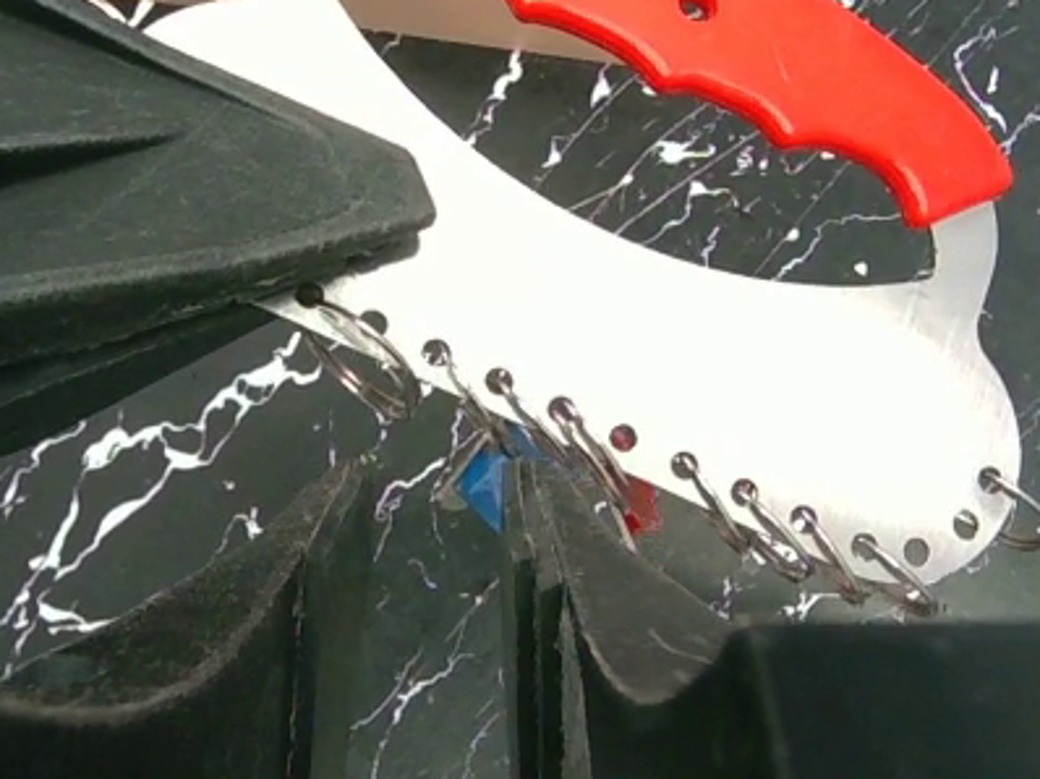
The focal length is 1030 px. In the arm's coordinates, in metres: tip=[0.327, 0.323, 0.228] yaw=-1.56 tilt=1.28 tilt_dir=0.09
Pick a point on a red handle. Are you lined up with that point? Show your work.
Red handle: at (712, 24)
Where the gripper would land, going straight down: (612, 647)
Gap right in the image: about 0.046 m
Gap up in the image: about 0.068 m
Image right, in the arm's axes = (cos(yaw), sin(yaw)) = (cos(-1.56), sin(-1.56)) = (0.011, -1.000)
Image up, in the arm's axes = (-sin(yaw), cos(yaw)) = (1.000, 0.011)
Move = gap right * image right + gap up * image up = 0.046 * (0.011, -1.000) + 0.068 * (1.000, 0.011) = (0.069, -0.045) m
Target = tip + move = (0.327, 0.323) + (0.069, -0.045) = (0.396, 0.278) m
Distance to move = sqrt(0.069^2 + (-0.045)^2) = 0.082 m
Lined up (within 0.02 m)? 0.082 >= 0.02, so no
